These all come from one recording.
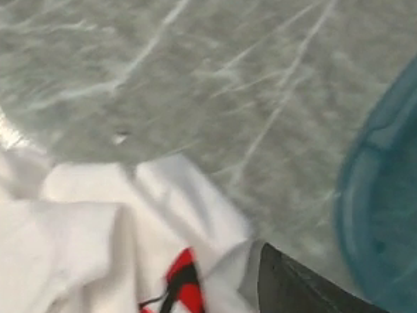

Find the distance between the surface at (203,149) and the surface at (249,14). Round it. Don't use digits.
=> eleven centimetres
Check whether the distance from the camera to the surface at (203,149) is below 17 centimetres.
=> nope
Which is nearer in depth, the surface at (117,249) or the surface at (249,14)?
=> the surface at (117,249)
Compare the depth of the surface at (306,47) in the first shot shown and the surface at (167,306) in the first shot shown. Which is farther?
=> the surface at (306,47) in the first shot shown
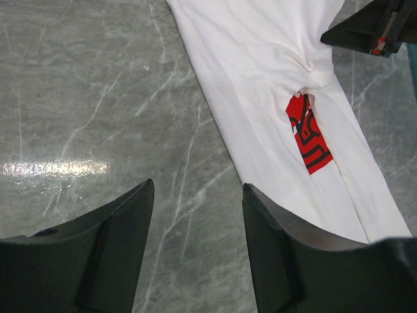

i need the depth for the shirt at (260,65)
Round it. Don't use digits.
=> thirty-nine centimetres
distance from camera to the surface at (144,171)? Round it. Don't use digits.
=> thirty-one centimetres
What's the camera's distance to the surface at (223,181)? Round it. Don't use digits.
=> thirty-five centimetres
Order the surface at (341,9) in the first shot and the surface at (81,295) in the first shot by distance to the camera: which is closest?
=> the surface at (81,295) in the first shot
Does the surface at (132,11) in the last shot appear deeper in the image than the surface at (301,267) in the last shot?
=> yep
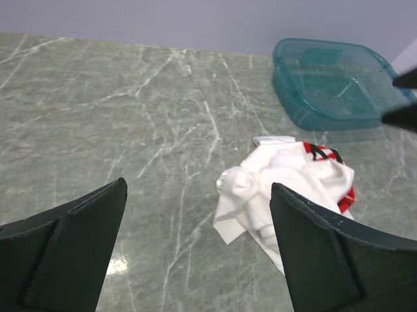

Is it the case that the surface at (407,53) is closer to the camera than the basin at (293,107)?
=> nope
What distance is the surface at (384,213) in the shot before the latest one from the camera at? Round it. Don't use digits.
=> forty-five centimetres
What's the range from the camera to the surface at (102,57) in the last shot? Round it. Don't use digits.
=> fifty-three centimetres
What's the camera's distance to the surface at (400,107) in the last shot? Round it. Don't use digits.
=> twenty-five centimetres
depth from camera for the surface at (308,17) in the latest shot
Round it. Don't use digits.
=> sixty-two centimetres
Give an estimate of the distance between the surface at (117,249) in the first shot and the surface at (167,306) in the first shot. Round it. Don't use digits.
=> four centimetres
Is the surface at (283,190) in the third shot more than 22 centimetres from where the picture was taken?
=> nope
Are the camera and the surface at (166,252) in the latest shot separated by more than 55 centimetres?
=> nope
